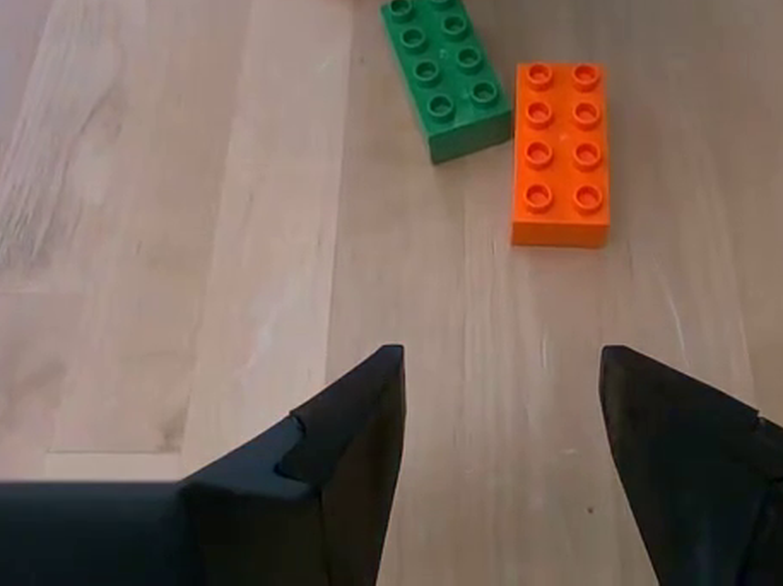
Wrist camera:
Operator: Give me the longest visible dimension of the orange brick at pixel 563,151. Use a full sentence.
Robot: Tip to tip, the orange brick at pixel 563,151 measures about 6.6 cm.
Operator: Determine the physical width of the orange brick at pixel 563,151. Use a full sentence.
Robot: A gripper closing on the orange brick at pixel 563,151 needs an opening of about 3.0 cm.
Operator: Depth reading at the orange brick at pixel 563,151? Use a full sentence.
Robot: The depth at the orange brick at pixel 563,151 is 18.7 cm.
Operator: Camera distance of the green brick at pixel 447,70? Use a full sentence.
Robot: Seen from the camera, the green brick at pixel 447,70 lies at a depth of 20.1 cm.
